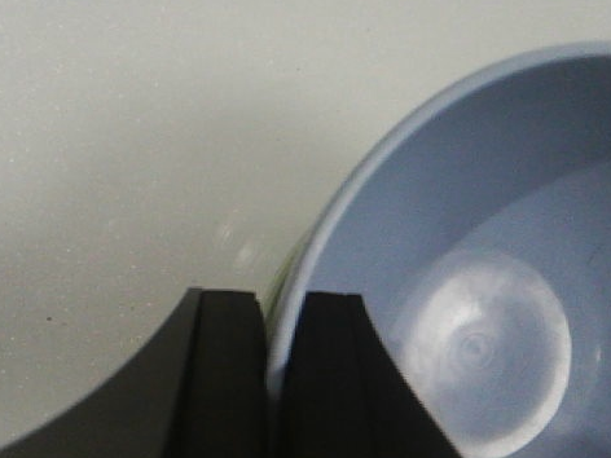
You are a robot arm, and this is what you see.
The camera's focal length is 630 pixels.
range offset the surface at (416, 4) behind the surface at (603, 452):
3.0 in
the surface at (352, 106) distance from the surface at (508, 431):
4.9 in
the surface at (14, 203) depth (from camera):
8.5 in
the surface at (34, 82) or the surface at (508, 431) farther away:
the surface at (34, 82)
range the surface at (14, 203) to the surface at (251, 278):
3.4 in
